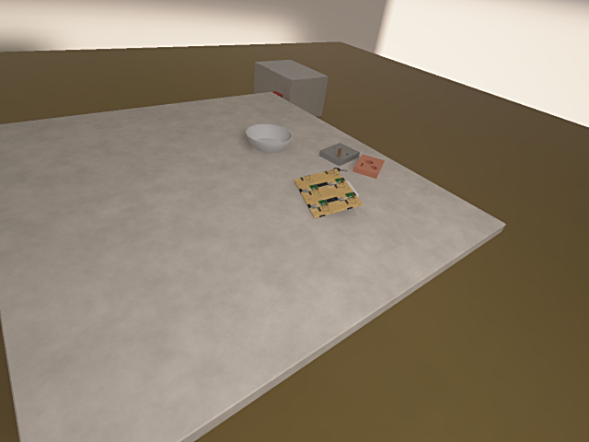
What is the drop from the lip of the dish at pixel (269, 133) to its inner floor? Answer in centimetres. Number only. 3.9
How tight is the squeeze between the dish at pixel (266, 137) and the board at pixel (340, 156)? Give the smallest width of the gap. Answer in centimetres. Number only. 9.6
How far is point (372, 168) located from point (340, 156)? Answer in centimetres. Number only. 10.6
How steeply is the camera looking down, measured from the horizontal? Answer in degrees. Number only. 37
